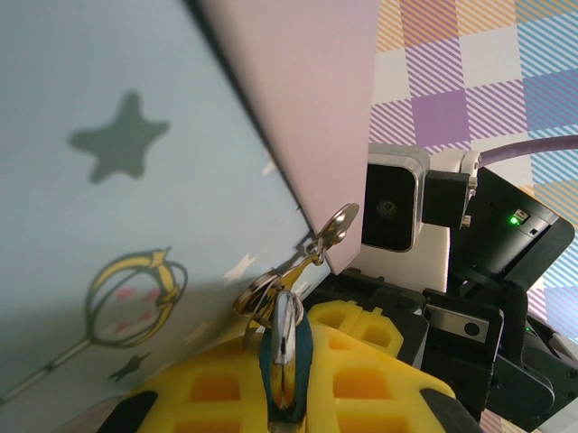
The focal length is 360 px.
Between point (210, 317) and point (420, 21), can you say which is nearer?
point (210, 317)

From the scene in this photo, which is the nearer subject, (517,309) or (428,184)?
(428,184)

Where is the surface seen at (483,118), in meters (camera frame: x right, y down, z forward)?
(0.336, -0.167, 0.592)

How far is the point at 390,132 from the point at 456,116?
111mm

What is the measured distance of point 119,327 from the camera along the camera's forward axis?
57 mm

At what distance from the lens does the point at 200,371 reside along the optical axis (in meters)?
0.071

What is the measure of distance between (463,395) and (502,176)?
0.544m

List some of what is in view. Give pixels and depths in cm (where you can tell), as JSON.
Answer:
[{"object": "metal ring", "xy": [257, 298]}, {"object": "padlock", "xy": [268, 361], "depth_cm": 6.8}, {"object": "small clasp", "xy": [333, 225], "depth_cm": 9.9}, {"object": "pale blue tin", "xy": [135, 180], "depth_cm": 4.5}]

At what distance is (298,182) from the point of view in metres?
0.074

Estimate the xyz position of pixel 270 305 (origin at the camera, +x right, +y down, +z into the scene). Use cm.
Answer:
(-0.3, 2.1, 8.3)

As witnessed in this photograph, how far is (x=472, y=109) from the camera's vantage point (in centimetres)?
59.4

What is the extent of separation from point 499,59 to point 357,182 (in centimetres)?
64.1

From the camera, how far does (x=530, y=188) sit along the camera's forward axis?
22.99 inches

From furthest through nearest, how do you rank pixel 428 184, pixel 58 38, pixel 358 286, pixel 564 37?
pixel 564 37, pixel 358 286, pixel 428 184, pixel 58 38

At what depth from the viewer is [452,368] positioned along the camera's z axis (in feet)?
0.518

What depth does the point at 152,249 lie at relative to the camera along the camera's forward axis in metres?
0.053

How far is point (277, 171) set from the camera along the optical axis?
67mm
